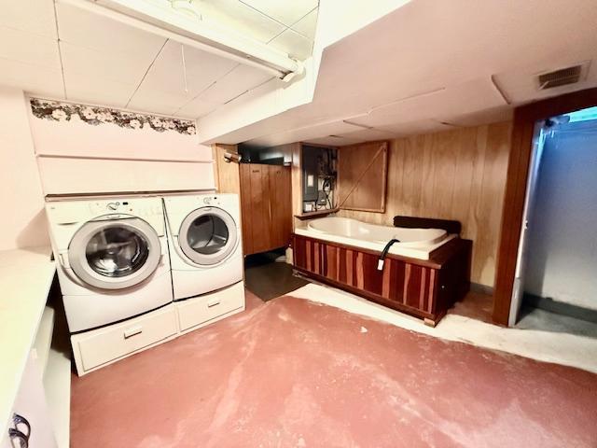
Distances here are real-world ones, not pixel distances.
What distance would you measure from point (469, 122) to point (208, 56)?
2.50 m

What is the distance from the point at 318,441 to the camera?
1194 mm

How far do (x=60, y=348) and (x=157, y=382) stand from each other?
3.11 feet

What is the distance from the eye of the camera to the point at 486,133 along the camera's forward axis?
255 cm

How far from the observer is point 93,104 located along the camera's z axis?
7.21ft

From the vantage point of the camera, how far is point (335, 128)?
241 centimetres

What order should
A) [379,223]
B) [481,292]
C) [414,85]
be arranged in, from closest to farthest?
[414,85] → [481,292] → [379,223]

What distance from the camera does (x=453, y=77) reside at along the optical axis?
1.25 metres

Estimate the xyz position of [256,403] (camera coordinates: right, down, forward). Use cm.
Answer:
(-25, 106, 141)

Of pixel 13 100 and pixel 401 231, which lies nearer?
pixel 13 100

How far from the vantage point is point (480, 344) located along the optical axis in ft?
6.09

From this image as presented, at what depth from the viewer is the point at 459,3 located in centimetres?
72

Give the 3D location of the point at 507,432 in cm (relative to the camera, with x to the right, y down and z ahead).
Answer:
(107, 106, 122)

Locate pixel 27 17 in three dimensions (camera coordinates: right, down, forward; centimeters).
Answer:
(-116, -88, 102)

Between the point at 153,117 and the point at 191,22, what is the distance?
195cm

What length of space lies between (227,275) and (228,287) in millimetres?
131

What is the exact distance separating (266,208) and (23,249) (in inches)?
91.6

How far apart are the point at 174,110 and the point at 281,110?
1.39 meters

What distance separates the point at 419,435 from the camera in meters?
1.22

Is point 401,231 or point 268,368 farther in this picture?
point 401,231

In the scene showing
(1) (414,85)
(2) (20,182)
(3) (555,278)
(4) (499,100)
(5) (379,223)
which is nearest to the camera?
(1) (414,85)

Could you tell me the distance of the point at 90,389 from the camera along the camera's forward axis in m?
1.53

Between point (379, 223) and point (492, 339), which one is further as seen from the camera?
point (379, 223)
